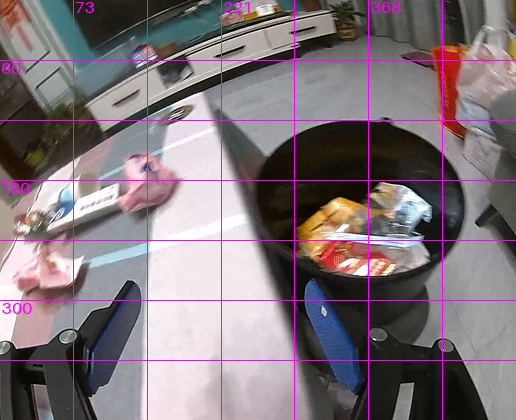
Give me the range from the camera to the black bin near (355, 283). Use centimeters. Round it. 18
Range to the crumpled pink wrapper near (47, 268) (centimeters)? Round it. 23
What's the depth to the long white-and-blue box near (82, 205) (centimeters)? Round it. 32
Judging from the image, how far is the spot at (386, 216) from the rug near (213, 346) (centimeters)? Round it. 25
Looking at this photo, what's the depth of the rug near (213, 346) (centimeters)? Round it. 18
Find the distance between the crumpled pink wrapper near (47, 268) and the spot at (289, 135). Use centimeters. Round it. 104
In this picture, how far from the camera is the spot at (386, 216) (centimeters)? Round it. 30
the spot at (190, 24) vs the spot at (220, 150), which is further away spot at (190, 24)
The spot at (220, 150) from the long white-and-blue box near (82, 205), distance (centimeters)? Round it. 22
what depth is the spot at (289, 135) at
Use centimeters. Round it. 111
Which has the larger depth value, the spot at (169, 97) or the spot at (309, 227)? spot at (169, 97)
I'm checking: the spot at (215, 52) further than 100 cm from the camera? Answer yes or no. yes
